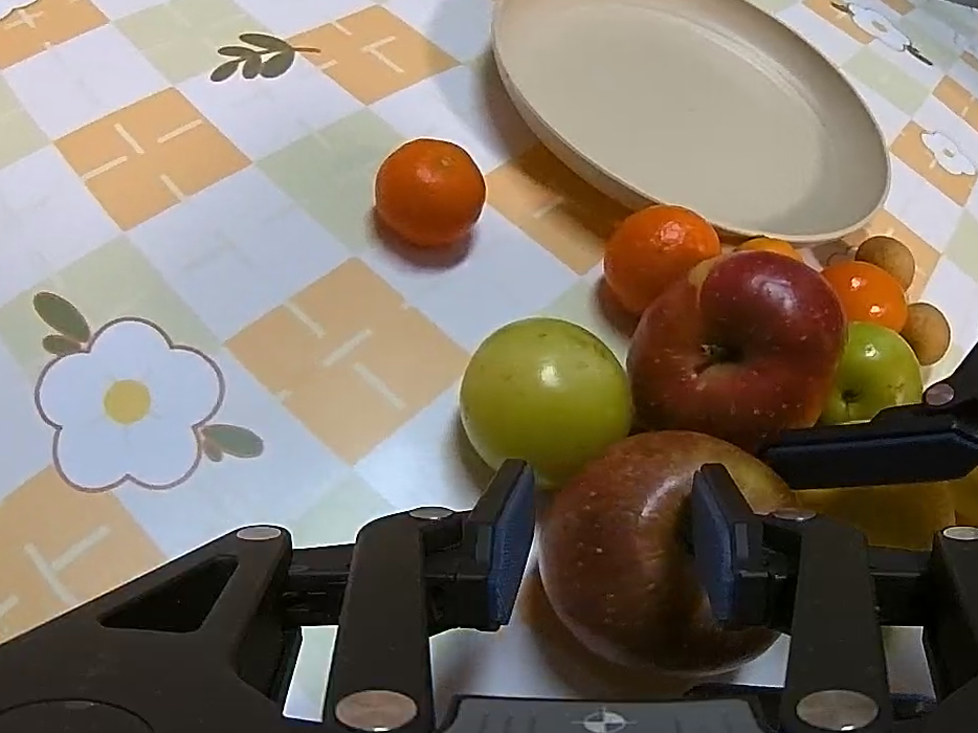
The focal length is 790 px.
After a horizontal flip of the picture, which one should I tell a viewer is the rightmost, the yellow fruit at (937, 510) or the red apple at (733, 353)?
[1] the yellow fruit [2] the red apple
[2] the red apple
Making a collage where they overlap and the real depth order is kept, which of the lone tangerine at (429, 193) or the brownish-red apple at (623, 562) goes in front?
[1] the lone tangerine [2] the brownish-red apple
[2] the brownish-red apple
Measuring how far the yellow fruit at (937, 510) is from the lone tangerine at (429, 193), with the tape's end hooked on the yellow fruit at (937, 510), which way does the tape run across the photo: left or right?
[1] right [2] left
[2] left
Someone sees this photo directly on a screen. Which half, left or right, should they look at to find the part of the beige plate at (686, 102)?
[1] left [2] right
[2] right
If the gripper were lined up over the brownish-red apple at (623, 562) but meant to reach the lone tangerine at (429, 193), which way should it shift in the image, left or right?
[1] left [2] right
[1] left
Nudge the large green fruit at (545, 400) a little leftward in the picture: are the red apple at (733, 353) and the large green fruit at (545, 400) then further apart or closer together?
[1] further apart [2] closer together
[1] further apart
